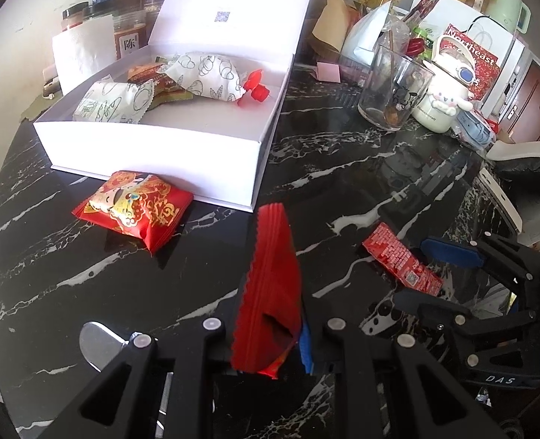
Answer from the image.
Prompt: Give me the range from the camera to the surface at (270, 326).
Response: 0.07 meters

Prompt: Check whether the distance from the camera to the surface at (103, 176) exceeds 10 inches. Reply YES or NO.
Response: NO

